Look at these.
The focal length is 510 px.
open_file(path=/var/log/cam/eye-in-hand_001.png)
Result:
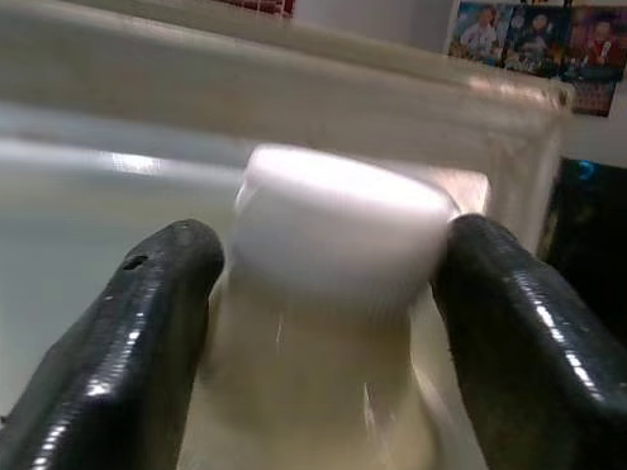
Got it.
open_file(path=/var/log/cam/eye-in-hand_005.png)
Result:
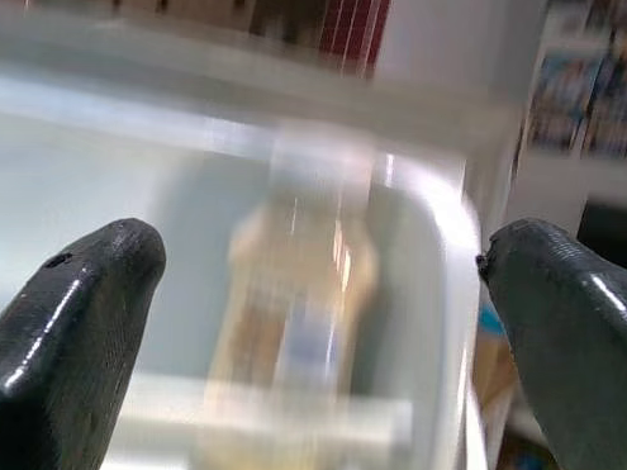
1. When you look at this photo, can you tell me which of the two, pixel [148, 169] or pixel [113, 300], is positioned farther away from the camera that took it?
pixel [148, 169]
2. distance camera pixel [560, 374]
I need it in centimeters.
approx. 8.0 centimetres
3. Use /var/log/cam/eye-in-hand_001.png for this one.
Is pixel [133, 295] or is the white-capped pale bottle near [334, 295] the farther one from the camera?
the white-capped pale bottle near [334, 295]
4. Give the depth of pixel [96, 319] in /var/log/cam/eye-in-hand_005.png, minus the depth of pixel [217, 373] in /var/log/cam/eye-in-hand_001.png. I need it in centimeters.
-2.2 centimetres
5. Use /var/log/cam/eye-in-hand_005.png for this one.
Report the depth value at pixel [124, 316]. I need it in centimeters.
approx. 8.1 centimetres
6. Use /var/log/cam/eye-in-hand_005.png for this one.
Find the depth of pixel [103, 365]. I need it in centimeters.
approx. 7.4 centimetres
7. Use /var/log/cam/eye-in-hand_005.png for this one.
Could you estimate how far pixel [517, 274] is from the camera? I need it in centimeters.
approx. 9.1 centimetres
